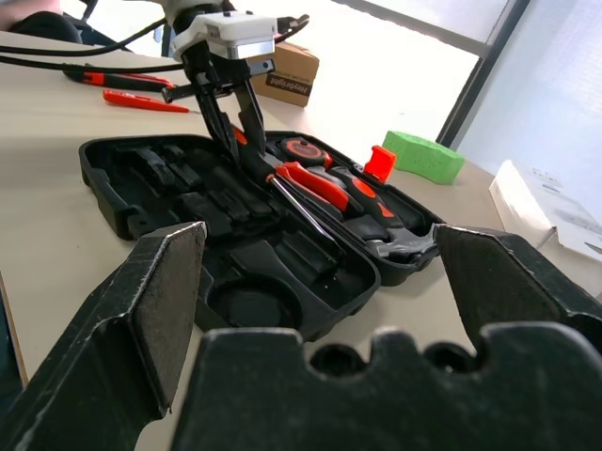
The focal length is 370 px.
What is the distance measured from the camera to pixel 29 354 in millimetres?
177

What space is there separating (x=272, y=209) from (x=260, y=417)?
27.2 cm

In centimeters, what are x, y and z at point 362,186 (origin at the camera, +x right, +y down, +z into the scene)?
(6.7, -3.9, 37.7)

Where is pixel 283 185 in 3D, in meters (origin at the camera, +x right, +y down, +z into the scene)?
(-0.011, -0.034, 0.324)

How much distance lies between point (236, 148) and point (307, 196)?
84 millimetres

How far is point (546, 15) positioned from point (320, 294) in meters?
0.881

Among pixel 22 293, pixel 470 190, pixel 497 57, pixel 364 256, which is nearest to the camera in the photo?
pixel 22 293

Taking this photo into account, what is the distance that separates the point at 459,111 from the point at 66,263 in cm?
94.0

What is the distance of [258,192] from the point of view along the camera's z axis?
32.5 centimetres

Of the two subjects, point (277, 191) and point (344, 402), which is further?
point (277, 191)

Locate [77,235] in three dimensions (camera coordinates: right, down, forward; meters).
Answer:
(-0.150, 0.007, 0.251)

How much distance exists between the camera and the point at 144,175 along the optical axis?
1.009 feet

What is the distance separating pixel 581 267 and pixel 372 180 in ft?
0.719

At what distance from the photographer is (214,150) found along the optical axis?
36.3 centimetres

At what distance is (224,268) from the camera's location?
243mm

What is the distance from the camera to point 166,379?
0.221 feet

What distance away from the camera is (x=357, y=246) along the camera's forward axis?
0.291 m

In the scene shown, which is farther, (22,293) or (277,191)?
(277,191)

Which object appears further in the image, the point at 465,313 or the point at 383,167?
the point at 383,167

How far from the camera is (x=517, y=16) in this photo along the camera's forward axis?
0.794 m

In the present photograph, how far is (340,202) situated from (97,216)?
0.203 m

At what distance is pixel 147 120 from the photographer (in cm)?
44.3

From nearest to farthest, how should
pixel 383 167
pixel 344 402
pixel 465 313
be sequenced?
1. pixel 344 402
2. pixel 465 313
3. pixel 383 167
